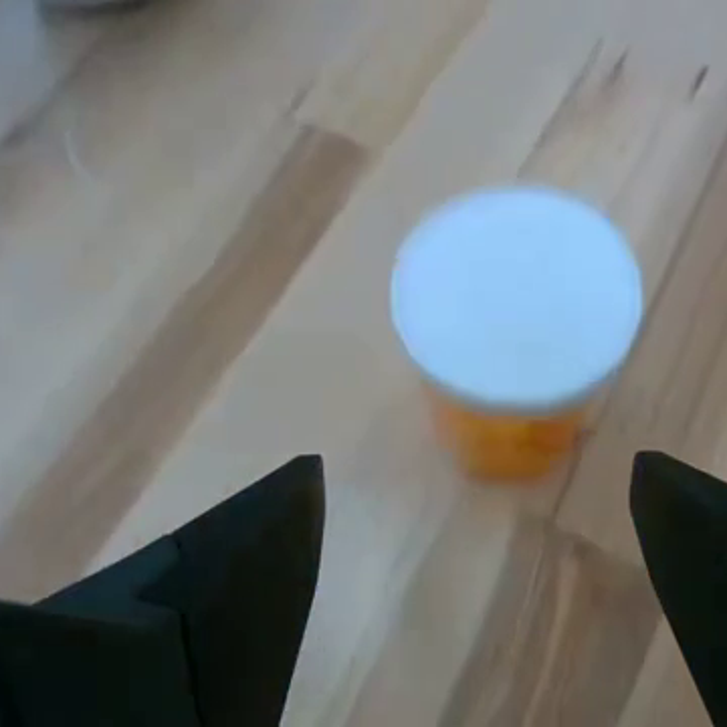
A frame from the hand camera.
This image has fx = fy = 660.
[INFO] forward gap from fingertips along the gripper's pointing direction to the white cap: 1 in
